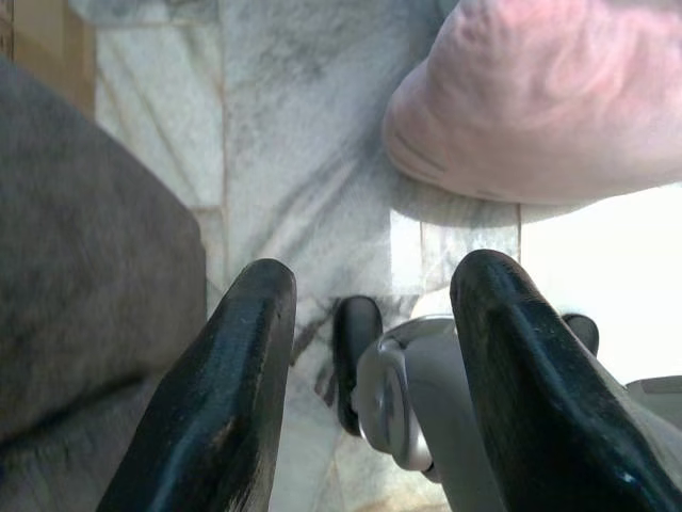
1. Is point (301, 88) or is point (489, 280) the farther one from the camera?
point (301, 88)
2. Tell me the distance from the camera to point (110, 256). In meters, please. Digits only.
0.327
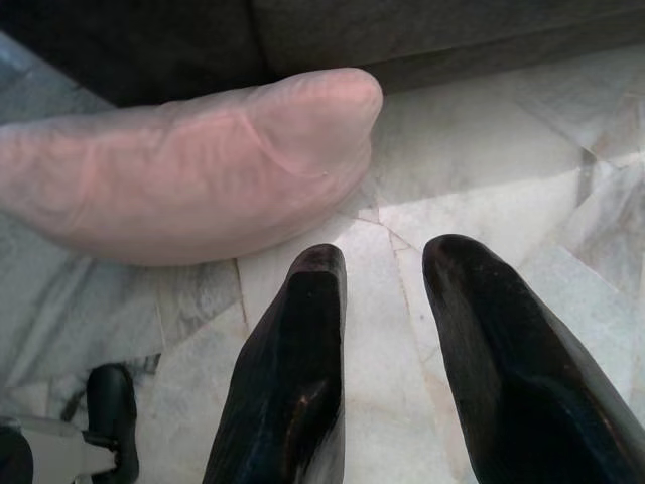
3. Is point (577, 174) or is point (317, 31) the farther one from the camera?
point (577, 174)
4. Tell me the distance from the camera to point (59, 466). In meters, please. Digits only.
0.473
